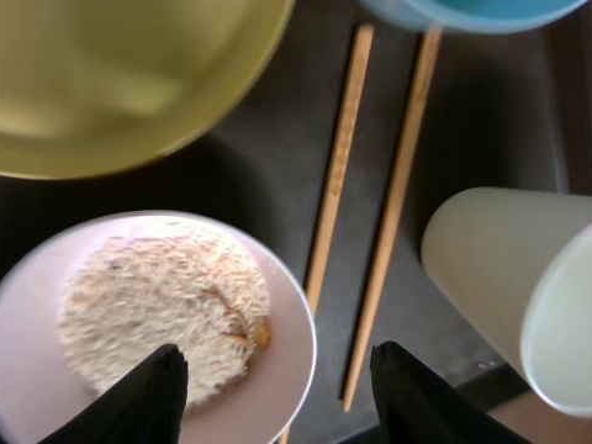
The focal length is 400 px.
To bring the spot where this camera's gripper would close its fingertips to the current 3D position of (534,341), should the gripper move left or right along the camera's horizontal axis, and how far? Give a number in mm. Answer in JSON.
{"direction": "right", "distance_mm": 81}

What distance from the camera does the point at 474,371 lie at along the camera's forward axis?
244mm

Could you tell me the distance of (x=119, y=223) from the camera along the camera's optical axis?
0.16 meters

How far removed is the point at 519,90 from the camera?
0.654ft

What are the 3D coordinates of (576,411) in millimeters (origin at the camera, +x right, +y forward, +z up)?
(99, 145, -67)

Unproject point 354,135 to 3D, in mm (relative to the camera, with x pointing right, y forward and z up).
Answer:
(27, 186, 40)

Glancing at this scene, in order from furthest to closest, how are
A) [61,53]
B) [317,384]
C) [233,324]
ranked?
1. [317,384]
2. [233,324]
3. [61,53]

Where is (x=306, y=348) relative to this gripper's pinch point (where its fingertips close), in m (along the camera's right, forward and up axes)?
(0.010, 0.071, -0.019)

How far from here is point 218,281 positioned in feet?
0.59

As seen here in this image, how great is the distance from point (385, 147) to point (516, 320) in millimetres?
94

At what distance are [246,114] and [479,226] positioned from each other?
0.351 ft

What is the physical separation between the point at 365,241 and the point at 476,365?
0.11m

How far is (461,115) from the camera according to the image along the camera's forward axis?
0.20m

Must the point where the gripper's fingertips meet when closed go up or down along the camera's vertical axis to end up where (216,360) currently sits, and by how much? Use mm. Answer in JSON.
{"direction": "down", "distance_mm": 32}

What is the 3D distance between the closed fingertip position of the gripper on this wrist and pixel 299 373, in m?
0.08

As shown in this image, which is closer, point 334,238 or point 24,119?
point 24,119

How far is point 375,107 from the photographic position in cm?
18.5

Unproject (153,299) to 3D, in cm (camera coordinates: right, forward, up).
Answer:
(-6.6, 18.1, -3.5)

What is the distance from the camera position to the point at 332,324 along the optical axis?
21.2 centimetres

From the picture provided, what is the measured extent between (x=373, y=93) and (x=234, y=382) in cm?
15.0

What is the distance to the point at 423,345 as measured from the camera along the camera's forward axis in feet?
0.75

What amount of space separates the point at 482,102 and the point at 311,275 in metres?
0.12

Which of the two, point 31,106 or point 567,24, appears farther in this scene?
point 567,24

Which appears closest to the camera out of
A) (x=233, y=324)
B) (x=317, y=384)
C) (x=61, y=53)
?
(x=61, y=53)

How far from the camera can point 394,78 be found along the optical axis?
0.18m

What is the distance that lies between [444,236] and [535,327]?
0.212 ft

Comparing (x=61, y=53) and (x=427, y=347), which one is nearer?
(x=61, y=53)
